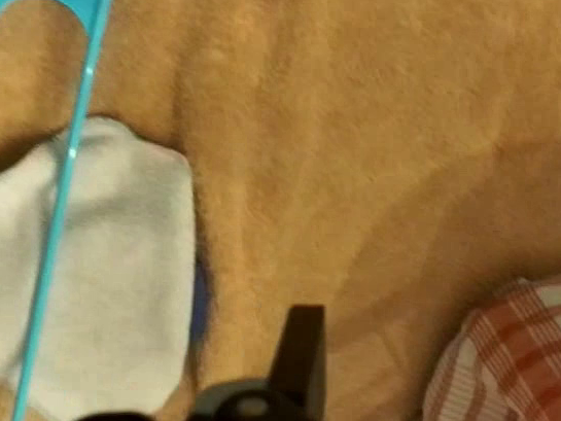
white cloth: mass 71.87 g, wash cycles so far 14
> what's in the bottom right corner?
red and white checked fabric
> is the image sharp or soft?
It's fairly soft and a bit blurry, with little fine detail.
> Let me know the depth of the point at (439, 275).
0.553 metres
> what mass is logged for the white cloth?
71.87 g
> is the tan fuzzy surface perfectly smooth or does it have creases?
It has some soft creases and ripples in it.
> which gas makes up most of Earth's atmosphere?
nitrogen
